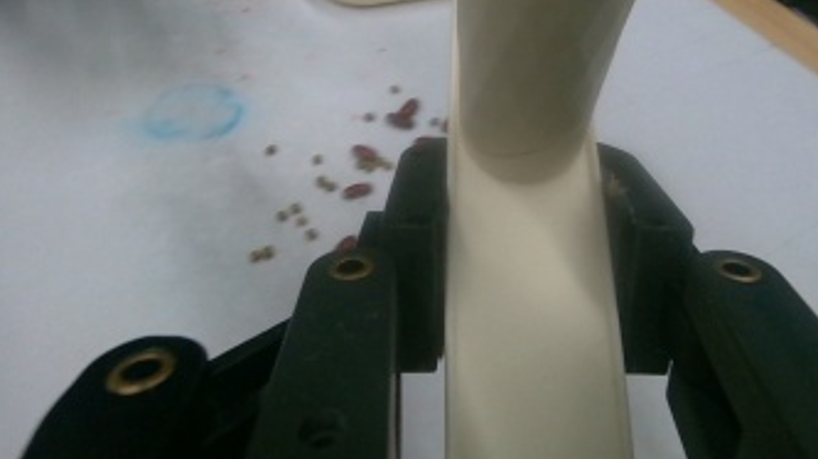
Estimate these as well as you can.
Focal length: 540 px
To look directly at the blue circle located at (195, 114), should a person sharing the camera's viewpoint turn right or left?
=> left
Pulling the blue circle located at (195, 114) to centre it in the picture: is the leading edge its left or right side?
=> right
